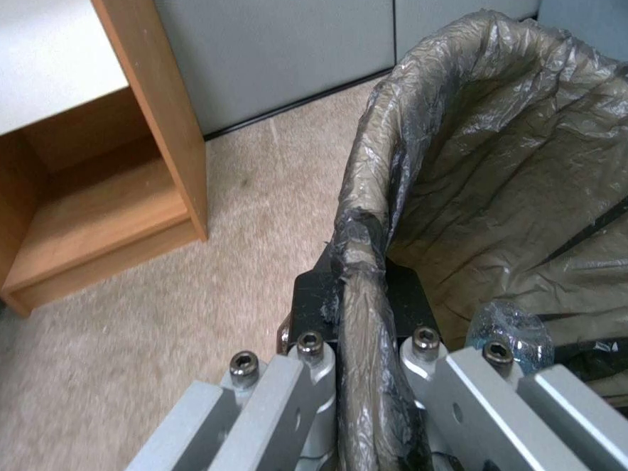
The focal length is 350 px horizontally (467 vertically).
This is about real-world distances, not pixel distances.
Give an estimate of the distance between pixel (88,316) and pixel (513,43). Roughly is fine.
29 in.
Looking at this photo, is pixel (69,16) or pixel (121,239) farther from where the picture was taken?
Pixel (121,239).
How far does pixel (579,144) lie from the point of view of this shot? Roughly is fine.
7 in.
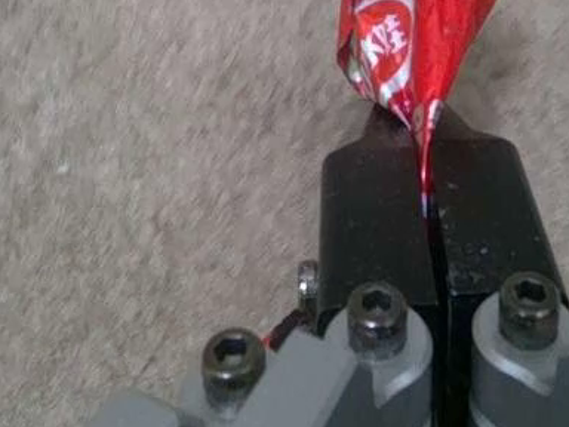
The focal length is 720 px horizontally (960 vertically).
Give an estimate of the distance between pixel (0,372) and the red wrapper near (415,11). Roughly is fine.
3 in.
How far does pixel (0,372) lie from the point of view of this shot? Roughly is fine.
5 in.
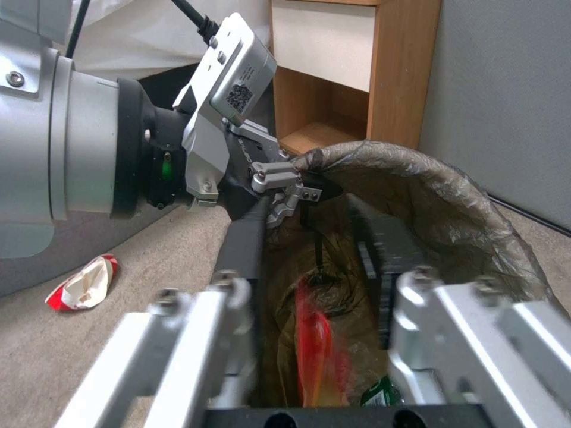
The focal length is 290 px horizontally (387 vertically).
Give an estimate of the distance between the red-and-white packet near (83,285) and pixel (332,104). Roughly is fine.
38 in.
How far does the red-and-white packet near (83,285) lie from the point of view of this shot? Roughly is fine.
28 in.
